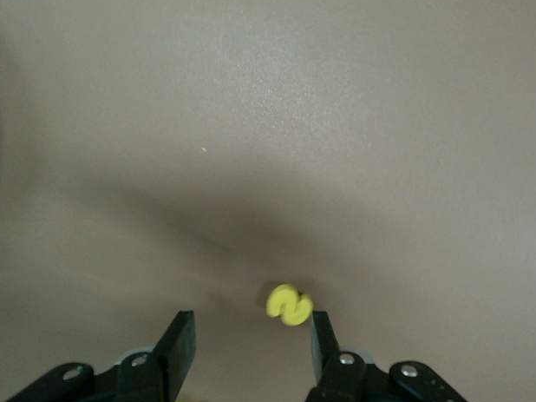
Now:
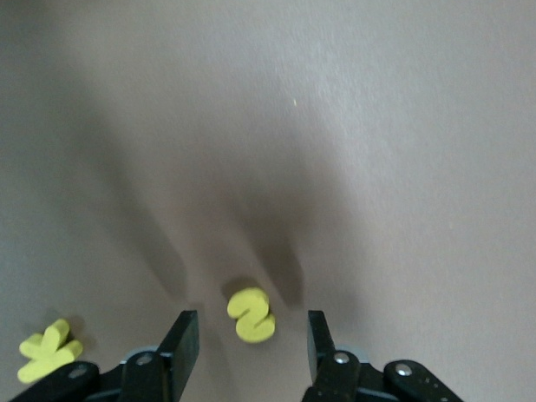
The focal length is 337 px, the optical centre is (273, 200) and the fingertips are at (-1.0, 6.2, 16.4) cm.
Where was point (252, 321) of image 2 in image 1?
[291, 312]
